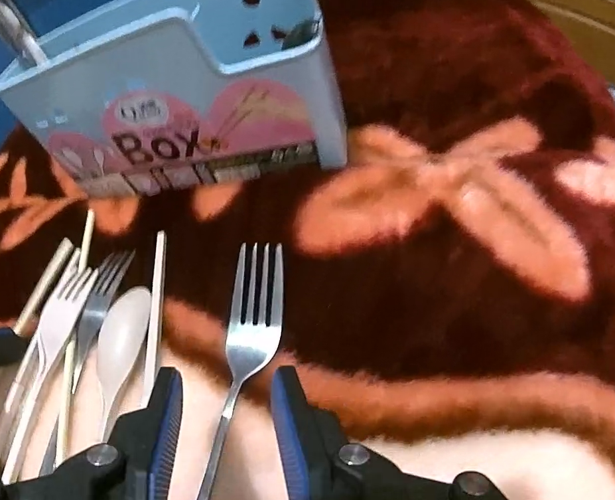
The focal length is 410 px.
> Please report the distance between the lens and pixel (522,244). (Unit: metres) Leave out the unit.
0.164
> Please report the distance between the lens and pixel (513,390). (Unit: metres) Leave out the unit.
0.131
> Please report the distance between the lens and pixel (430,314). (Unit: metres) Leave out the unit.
0.156
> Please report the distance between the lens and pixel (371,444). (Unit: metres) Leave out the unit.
0.131
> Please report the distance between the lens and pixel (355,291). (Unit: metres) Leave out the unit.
0.169
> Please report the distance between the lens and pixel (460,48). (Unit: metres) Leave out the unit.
0.256
